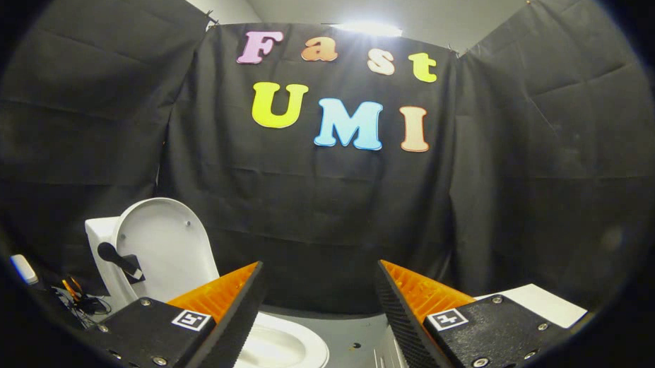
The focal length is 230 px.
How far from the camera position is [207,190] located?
3.761 ft

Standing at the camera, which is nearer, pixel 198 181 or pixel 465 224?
pixel 465 224

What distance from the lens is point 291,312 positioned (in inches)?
48.84

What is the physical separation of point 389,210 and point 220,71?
4.276 ft

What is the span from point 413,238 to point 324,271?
527mm

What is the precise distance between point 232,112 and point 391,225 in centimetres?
109.3

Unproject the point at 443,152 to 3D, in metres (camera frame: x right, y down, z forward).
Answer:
(0.617, -0.181, 1.089)

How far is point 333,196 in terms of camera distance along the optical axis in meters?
1.156

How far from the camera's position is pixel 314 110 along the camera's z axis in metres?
1.150

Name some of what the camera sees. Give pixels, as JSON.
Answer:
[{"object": "white tank", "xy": [100, 244]}, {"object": "toilet lid", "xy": [168, 251]}, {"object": "flat white panel", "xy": [539, 301]}, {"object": "grey floor", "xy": [362, 364]}, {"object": "toilet bowl", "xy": [282, 357]}]

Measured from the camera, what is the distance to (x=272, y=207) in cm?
117.5

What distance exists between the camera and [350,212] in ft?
3.792

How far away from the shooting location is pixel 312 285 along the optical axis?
1204 millimetres

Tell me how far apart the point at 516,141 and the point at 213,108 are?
1.529 meters

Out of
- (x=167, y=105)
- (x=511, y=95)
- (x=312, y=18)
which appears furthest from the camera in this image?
(x=312, y=18)

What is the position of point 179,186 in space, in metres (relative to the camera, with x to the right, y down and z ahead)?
(-0.829, 0.040, 1.081)

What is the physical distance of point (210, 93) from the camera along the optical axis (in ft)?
3.505

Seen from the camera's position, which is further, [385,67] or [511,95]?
[385,67]
